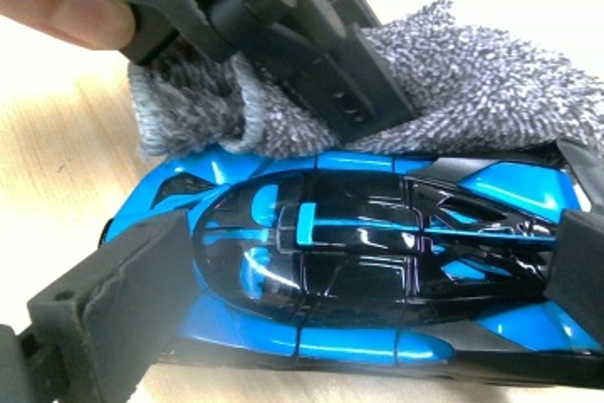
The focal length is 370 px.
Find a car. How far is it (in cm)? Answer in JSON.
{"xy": [373, 256], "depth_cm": 8.9}
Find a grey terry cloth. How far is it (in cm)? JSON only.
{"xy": [500, 96], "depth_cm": 10.7}
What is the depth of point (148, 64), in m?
0.103
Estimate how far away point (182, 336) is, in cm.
8.2
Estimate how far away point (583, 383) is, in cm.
7.9
